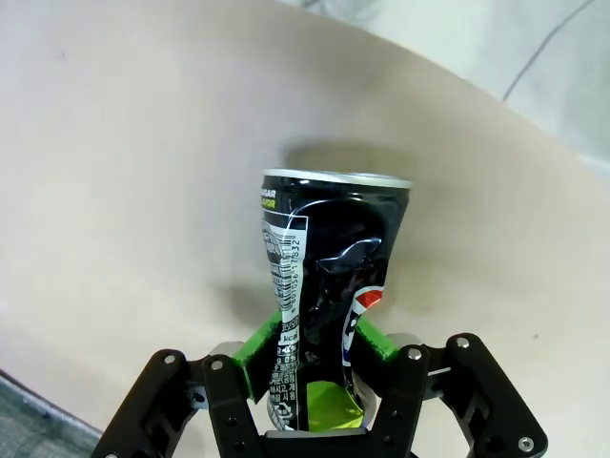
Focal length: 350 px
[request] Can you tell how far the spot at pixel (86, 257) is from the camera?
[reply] I'd estimate 6.3 inches.
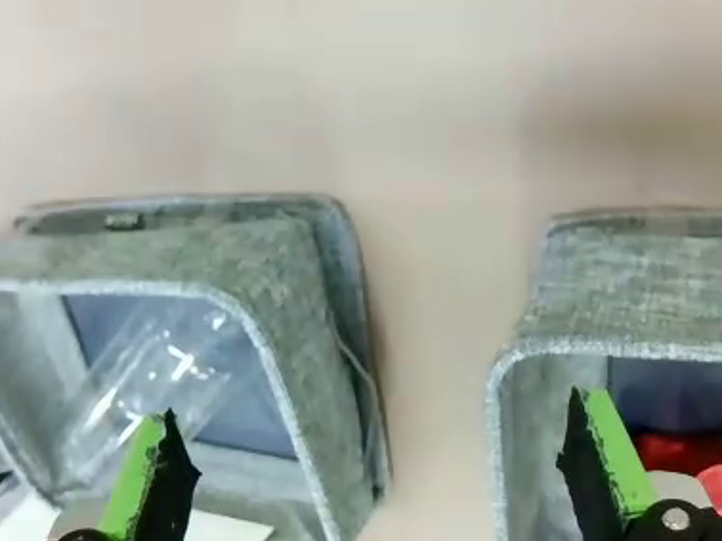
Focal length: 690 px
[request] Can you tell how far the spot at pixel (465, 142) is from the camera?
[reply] I'd estimate 11.6 inches.
